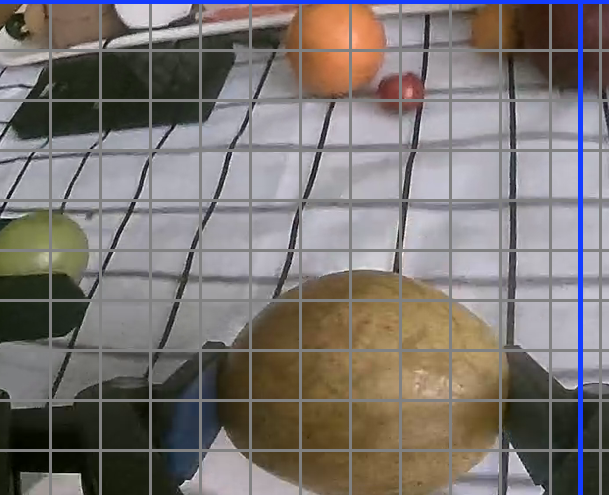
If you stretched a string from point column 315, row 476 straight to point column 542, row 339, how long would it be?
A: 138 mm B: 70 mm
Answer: A
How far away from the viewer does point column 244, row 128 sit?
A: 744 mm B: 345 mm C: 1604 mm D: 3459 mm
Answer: B
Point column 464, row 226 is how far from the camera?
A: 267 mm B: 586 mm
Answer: A
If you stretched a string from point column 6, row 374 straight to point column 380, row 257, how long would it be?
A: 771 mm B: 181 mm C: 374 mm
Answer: B
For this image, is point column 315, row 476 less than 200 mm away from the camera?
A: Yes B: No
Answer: A
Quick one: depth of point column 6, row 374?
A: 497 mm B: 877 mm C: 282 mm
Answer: C
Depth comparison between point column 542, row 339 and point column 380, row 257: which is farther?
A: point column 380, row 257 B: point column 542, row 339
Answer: A
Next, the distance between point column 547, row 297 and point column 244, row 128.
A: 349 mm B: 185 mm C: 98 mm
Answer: B
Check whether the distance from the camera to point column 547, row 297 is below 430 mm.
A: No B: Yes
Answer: B
